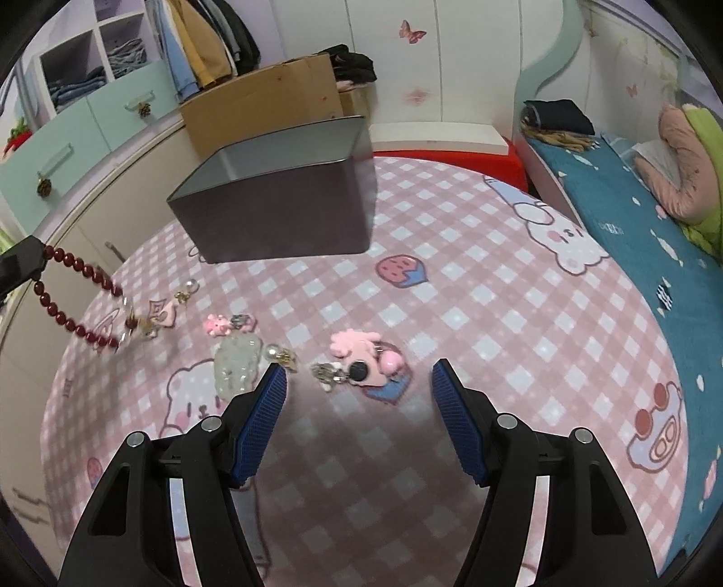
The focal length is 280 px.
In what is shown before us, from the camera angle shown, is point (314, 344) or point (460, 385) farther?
point (314, 344)

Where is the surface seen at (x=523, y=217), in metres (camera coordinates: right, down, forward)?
(0.130, -0.065, 0.184)

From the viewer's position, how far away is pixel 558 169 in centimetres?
73.6

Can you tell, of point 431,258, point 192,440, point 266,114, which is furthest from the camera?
point 266,114

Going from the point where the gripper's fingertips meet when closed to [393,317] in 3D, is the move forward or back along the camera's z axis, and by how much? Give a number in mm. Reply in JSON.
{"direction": "forward", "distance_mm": 23}

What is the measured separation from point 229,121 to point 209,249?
73.1 centimetres

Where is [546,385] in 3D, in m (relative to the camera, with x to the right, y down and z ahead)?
(0.094, 0.042, 0.111)

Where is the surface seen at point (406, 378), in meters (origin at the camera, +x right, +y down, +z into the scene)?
(0.024, 0.038, 0.130)

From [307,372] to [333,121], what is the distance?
19.0 cm

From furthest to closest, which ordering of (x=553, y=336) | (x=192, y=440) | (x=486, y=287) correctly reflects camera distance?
(x=486, y=287) > (x=553, y=336) > (x=192, y=440)

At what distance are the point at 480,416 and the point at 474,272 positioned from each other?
0.105m

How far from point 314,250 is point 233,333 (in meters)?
0.078

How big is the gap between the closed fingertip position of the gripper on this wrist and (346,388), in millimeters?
9

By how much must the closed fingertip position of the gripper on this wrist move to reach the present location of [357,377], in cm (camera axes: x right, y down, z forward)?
(-0.1, -0.1, -0.2)

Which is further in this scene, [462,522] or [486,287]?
[486,287]

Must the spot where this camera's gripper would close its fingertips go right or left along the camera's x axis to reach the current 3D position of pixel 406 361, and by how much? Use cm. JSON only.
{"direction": "right", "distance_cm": 2.4}

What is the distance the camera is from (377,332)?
147 mm

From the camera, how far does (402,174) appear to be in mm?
244

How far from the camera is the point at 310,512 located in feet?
0.316

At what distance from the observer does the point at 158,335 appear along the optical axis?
0.577 feet

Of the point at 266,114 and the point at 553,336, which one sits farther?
the point at 266,114

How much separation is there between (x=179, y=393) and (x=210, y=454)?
0.110 metres

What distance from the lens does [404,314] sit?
152 millimetres

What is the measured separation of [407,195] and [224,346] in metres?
0.180

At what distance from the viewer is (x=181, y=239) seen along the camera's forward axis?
25.4cm

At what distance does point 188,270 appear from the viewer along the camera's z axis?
21.5 centimetres

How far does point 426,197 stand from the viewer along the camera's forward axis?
0.214 m
